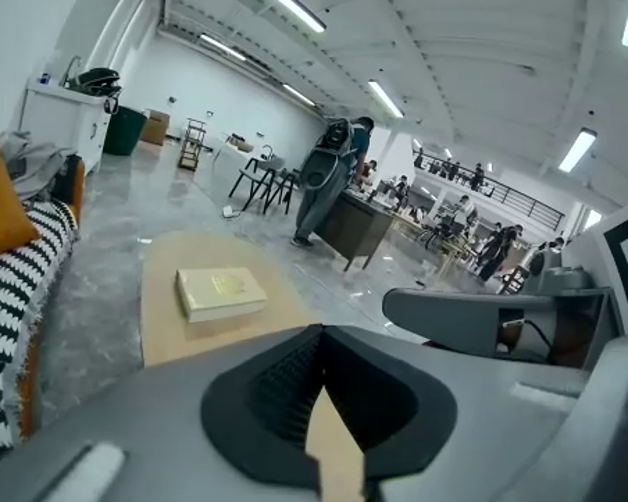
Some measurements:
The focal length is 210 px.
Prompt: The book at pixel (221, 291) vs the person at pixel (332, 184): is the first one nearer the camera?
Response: yes

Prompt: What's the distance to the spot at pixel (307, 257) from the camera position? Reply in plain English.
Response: The spot at pixel (307, 257) sits 2.17m from the camera.

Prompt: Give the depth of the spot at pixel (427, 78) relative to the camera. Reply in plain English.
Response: The depth of the spot at pixel (427, 78) is 2.11m.

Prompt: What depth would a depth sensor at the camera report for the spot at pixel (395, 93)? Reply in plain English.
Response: The distance between the lens and the spot at pixel (395, 93) is 3.20m.

